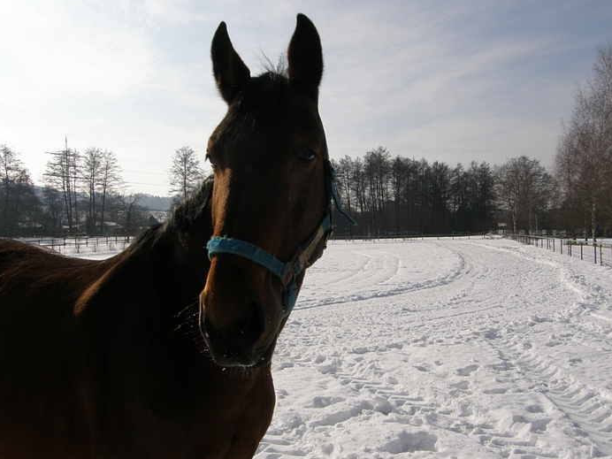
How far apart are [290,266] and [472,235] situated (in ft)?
212

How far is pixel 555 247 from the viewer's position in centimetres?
2992

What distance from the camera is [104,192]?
41895 mm

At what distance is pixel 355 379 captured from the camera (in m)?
5.14

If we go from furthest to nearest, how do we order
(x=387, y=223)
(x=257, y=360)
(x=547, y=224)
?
(x=387, y=223), (x=547, y=224), (x=257, y=360)

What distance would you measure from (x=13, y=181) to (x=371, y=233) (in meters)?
46.2

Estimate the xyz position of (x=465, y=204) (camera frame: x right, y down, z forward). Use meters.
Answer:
(28.87, -4.49, 67.05)

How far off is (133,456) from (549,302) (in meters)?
11.0

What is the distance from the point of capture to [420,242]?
43.8 meters

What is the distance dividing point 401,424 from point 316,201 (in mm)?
3199

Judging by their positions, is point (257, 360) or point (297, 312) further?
point (297, 312)

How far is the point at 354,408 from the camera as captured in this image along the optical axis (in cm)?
424

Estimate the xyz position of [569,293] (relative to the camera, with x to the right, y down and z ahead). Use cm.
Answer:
(778, 187, 1085)

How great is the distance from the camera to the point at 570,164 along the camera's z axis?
33.7 meters

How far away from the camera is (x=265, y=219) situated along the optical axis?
1.33 metres

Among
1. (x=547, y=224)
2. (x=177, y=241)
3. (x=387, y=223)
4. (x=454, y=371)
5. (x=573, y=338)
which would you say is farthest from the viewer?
(x=387, y=223)

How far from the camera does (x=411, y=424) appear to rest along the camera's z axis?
3851mm

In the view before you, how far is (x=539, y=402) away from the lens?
416 cm

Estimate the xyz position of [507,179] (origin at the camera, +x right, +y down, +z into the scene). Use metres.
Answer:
(28.63, -7.18, 52.46)

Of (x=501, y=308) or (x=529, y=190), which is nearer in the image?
(x=501, y=308)

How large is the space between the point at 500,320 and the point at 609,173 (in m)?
26.3

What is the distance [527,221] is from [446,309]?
45.6 metres

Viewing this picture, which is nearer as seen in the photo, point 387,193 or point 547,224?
point 547,224
